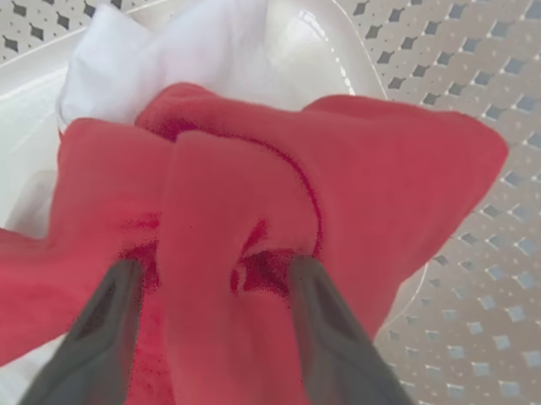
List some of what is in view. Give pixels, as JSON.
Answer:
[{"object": "red garment", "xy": [388, 169]}]

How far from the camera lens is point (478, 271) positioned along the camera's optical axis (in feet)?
0.72

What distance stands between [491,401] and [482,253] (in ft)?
0.21

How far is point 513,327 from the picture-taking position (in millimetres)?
193

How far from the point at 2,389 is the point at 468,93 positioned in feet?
0.82

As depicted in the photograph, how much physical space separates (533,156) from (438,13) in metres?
0.07

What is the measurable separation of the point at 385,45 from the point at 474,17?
51 millimetres

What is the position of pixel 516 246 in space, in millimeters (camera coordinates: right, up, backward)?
(95, -17, -198)

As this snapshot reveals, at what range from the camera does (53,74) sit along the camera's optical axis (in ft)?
0.76

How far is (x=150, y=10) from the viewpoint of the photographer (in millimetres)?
224

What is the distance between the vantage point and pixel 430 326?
9.06 inches

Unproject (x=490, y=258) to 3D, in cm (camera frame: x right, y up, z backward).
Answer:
(9.2, -2.4, -21.3)

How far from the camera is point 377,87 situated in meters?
0.24

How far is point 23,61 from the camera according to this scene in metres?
0.22

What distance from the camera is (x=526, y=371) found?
0.578 feet
